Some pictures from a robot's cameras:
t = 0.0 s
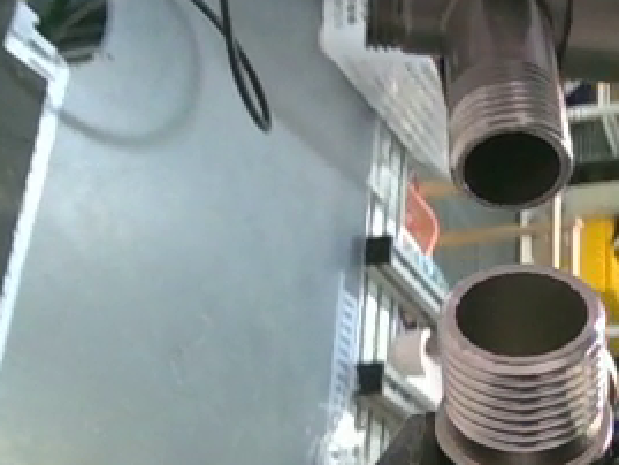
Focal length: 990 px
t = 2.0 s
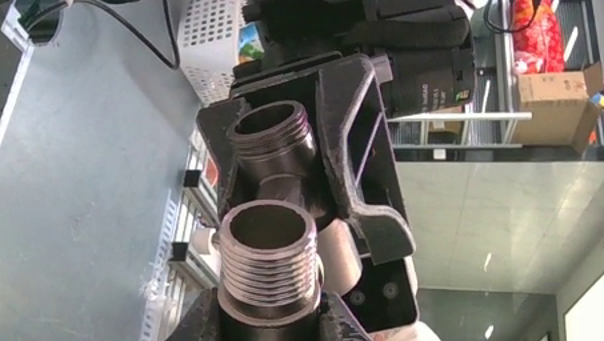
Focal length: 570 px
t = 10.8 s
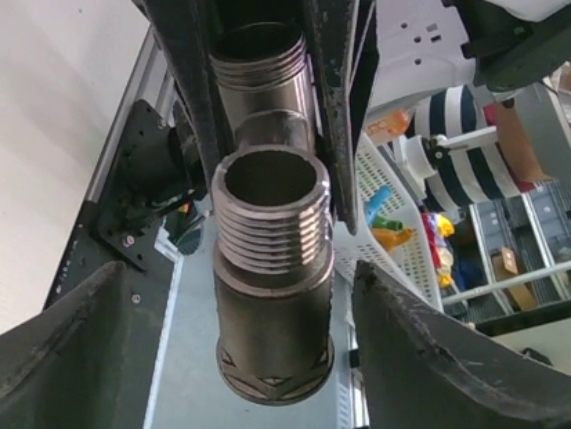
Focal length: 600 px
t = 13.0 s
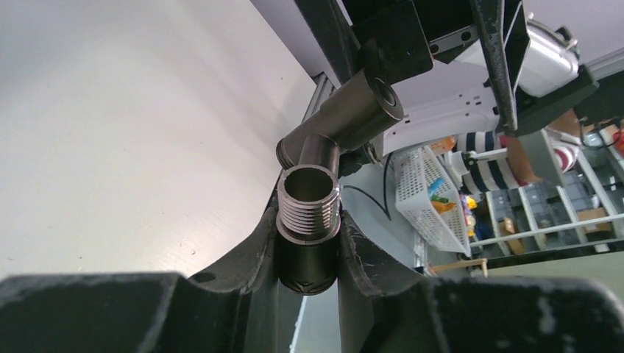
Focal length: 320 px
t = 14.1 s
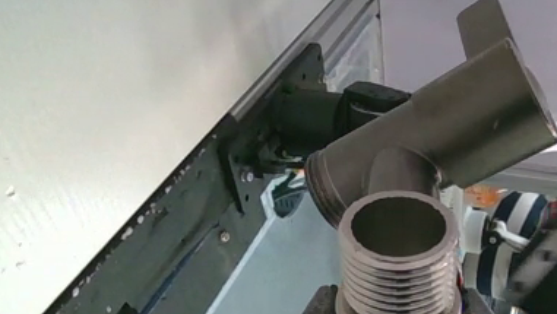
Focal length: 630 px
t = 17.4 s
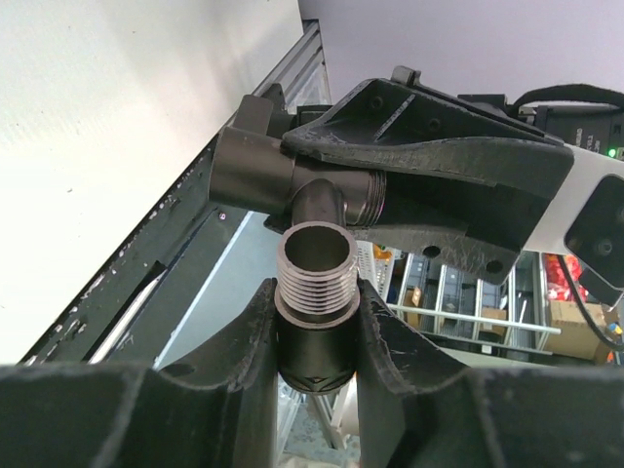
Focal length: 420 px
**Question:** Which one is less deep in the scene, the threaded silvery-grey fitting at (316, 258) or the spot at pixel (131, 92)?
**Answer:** Looking at the threaded silvery-grey fitting at (316, 258) and the spot at pixel (131, 92), the camera sits closer to the threaded silvery-grey fitting at (316, 258).

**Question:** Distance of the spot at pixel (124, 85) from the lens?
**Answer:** The scene depth at the spot at pixel (124, 85) is 372 millimetres.

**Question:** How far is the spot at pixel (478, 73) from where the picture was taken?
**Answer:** The camera sees the spot at pixel (478, 73) at a depth of 732 millimetres.

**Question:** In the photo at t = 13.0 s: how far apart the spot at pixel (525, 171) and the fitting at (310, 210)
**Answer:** The actual distance between the spot at pixel (525, 171) and the fitting at (310, 210) is close to 1525 millimetres.

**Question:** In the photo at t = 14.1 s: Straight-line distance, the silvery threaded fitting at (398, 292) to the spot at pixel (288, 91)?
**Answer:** Straight-line distance, the silvery threaded fitting at (398, 292) to the spot at pixel (288, 91): 484 millimetres.

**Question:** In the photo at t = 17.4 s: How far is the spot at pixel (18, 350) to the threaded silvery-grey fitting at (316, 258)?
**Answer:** distance from the spot at pixel (18, 350) to the threaded silvery-grey fitting at (316, 258) is roughly 295 millimetres

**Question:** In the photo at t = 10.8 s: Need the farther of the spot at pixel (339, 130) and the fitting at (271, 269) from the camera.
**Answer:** Looking at the spot at pixel (339, 130) and the fitting at (271, 269), the one further back is the spot at pixel (339, 130).

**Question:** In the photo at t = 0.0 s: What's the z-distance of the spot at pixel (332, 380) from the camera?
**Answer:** The camera is separated from the spot at pixel (332, 380) by 815 millimetres.

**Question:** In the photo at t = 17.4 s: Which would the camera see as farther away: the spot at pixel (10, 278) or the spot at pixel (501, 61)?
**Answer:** Measured from the camera, the farther of the spot at pixel (10, 278) and the spot at pixel (501, 61) is the spot at pixel (501, 61).

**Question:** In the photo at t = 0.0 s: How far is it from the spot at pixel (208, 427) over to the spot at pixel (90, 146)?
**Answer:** The segment joining the spot at pixel (208, 427) and the spot at pixel (90, 146) has a length of 189 millimetres.

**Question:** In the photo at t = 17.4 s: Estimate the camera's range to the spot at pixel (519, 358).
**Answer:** Measured from the camera, the spot at pixel (519, 358) is 4128 millimetres away.

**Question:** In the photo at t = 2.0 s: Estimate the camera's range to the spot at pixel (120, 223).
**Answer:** In camera coordinates, the spot at pixel (120, 223) has a depth of 683 millimetres.

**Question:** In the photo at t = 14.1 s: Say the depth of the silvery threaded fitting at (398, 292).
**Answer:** The z-distance from the camera to the silvery threaded fitting at (398, 292) is 107 millimetres.

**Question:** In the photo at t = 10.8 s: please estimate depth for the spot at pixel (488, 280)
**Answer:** The image puts the spot at pixel (488, 280) at a depth of 4436 millimetres.

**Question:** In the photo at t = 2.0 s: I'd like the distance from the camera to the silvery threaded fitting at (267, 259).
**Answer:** From the look of it, the silvery threaded fitting at (267, 259) is 111 millimetres from the camera.

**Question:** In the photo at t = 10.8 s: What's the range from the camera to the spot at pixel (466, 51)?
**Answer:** The spot at pixel (466, 51) has a depth from the camera of 464 millimetres.

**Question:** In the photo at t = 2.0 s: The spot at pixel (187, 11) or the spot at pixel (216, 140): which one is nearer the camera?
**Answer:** When the spot at pixel (187, 11) and the spot at pixel (216, 140) are compared by distance to the camera, the closer is the spot at pixel (216, 140).

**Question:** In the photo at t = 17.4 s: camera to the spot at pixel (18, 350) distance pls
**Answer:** Measured from the camera, the spot at pixel (18, 350) is 307 millimetres away.

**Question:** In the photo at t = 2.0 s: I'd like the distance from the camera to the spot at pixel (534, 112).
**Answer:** From where the picture was taken, the spot at pixel (534, 112) is about 4244 millimetres away.

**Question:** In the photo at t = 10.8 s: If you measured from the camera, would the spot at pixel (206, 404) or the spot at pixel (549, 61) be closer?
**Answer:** Of the two, the spot at pixel (206, 404) and the spot at pixel (549, 61), the one nearest the camera is the spot at pixel (549, 61).

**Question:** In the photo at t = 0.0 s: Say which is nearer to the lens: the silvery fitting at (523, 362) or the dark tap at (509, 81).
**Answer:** Of the silvery fitting at (523, 362) and the dark tap at (509, 81), the lower depth value goes to the silvery fitting.

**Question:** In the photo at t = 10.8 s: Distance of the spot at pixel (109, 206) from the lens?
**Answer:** From the lens, the spot at pixel (109, 206) is about 540 millimetres away.

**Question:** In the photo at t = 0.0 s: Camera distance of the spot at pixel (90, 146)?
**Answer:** The spot at pixel (90, 146) lies at roughly 590 millimetres from the camera.

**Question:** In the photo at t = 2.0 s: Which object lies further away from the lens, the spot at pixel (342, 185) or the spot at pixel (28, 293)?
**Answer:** Between the spot at pixel (28, 293) and the spot at pixel (342, 185), the one that lies farther from the camera is the spot at pixel (28, 293).

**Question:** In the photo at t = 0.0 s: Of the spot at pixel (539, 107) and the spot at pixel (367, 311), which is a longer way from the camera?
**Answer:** Of the spot at pixel (539, 107) and the spot at pixel (367, 311), the camera is farther from the spot at pixel (367, 311).

